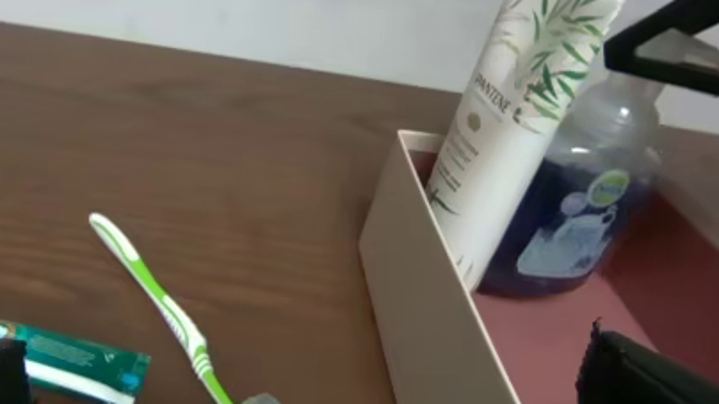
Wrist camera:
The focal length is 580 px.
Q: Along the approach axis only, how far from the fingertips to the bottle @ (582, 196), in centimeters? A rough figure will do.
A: 21 centimeters
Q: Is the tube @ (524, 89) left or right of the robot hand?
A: Right
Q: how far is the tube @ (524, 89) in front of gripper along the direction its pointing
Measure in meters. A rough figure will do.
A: 0.18 meters
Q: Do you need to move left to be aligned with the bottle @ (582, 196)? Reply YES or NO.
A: NO
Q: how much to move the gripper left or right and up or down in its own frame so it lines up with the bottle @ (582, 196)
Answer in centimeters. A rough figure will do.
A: Right by 16 centimeters / down by 9 centimeters
